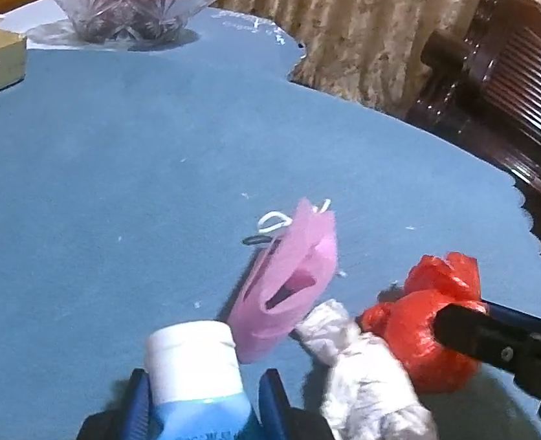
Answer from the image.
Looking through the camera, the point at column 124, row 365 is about 14 centimetres away.
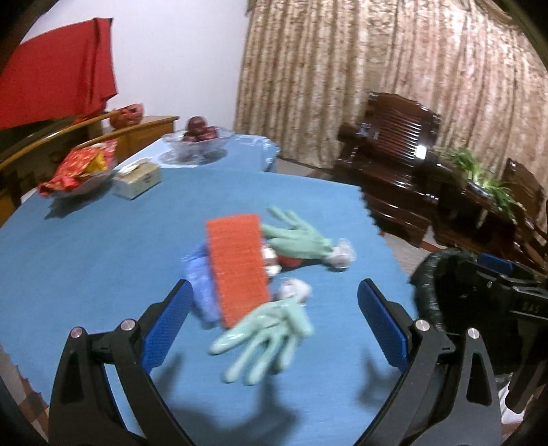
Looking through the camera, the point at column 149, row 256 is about 31 centimetres away.
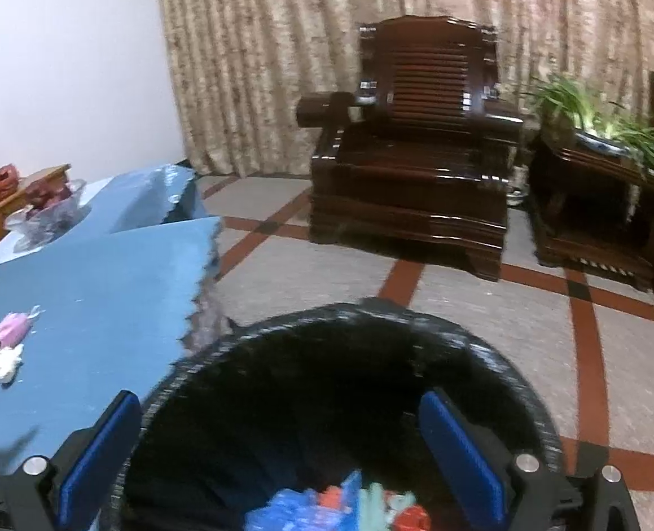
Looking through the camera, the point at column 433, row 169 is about 121 centimetres away.
